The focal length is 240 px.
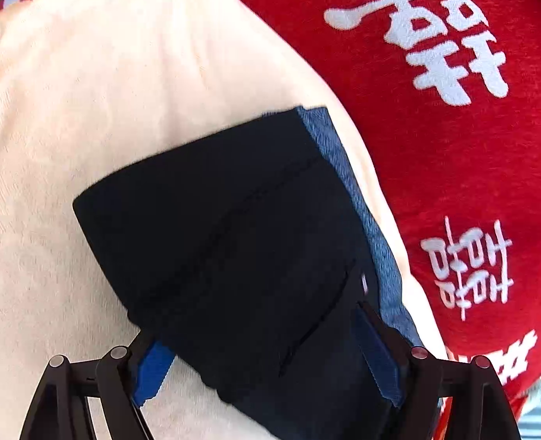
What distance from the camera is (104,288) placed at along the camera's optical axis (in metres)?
0.105

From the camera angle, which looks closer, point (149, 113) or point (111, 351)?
point (111, 351)

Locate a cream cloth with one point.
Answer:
[72,127]

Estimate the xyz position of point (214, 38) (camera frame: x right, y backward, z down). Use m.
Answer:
(-0.051, -0.172, -0.168)

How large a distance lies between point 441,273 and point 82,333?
0.400 meters

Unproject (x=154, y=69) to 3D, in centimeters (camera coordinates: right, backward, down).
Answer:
(-8.6, -13.8, -11.4)

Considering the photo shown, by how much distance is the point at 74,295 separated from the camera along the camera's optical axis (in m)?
0.094

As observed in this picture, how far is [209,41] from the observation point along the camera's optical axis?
0.168m

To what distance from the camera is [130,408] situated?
0.041 m

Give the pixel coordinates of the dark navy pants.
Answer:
(237, 237)

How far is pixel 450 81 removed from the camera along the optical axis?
5.87 inches

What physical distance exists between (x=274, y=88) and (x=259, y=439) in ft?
1.042

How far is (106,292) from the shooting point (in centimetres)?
10.6

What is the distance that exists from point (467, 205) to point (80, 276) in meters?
0.356

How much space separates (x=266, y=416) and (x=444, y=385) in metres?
0.137

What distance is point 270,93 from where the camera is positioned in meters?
0.203

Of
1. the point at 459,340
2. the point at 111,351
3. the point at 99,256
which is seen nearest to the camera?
the point at 111,351

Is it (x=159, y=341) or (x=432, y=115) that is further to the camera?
(x=432, y=115)

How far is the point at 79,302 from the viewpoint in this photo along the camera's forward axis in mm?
95
